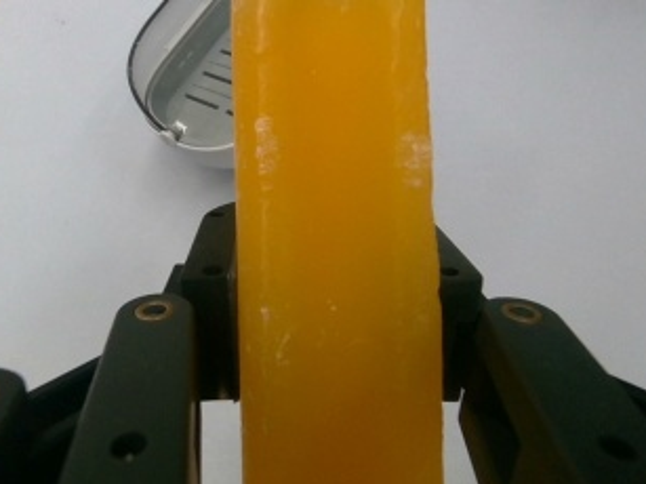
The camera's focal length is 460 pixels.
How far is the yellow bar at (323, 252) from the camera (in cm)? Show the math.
Physical span ≈ 3.3 cm
Edges: (239, 254), (435, 250)
Span in pixels = sqrt((435 - 239)^2 + (254 - 250)^2) = 196 px
Depth = focal length * physical span / span in pixels = 460 * 3.3 / 196 = 7.7 cm
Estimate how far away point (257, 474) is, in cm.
7.5
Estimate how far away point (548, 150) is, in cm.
24.8
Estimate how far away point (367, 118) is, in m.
0.08
